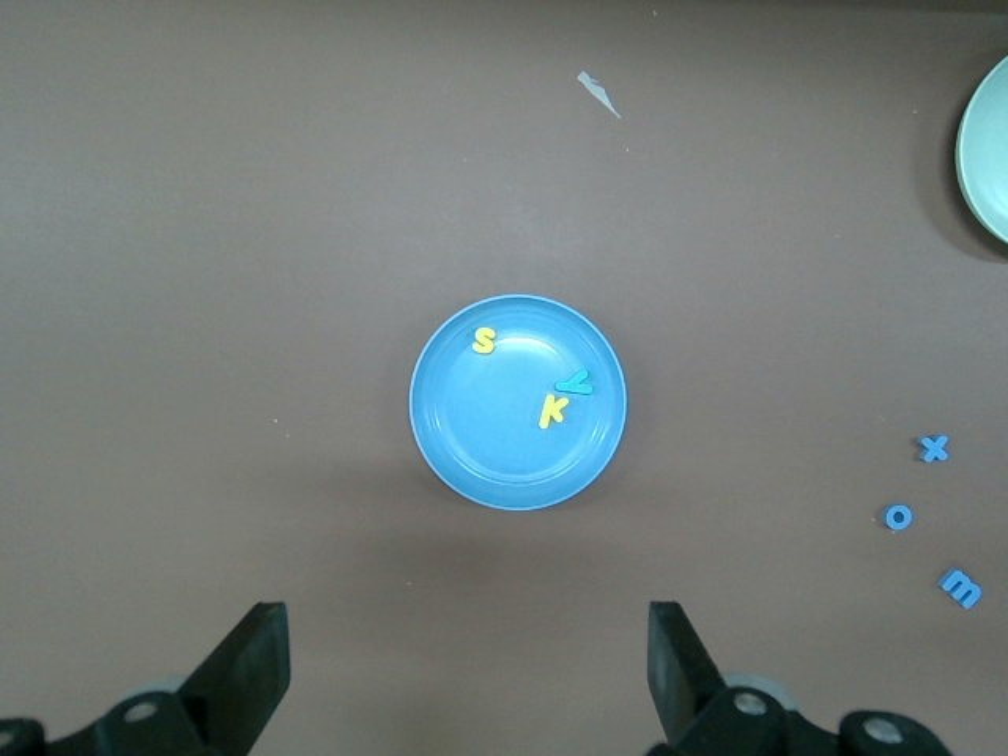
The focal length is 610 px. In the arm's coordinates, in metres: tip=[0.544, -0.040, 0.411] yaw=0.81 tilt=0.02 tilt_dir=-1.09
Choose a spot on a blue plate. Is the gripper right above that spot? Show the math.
Blue plate: at (520, 386)
Spot straight below the gripper: (501, 405)
Error right in the image ≈ 0.019 m
Error up in the image ≈ 0.017 m
Image right, in the arm's axes = (cos(yaw), sin(yaw)) = (cos(0.81), sin(0.81)) = (0.689, 0.724)
Image up, in the arm's axes = (-sin(yaw), cos(yaw)) = (-0.724, 0.689)
Move = error right × image right + error up × image up = 0.019 × (0.689, 0.724) + 0.017 × (-0.724, 0.689) = (0.001, 0.025) m
Goal = tip + move = (0.544, -0.040) + (0.001, 0.025) = (0.545, -0.015) m
Distance to move = √(0.001² + 0.025²) = 0.025 m
Lined up (within 0.02 m)? 0.025 ≥ 0.02, so no
